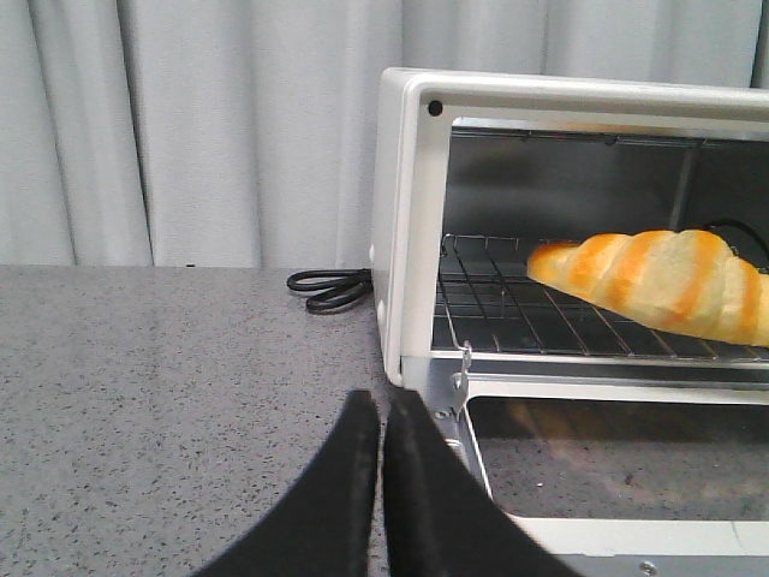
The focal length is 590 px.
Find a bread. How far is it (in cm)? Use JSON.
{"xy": [681, 283], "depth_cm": 31.9}
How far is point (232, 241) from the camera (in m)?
0.611
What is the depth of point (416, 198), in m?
0.323
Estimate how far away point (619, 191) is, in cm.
56.0
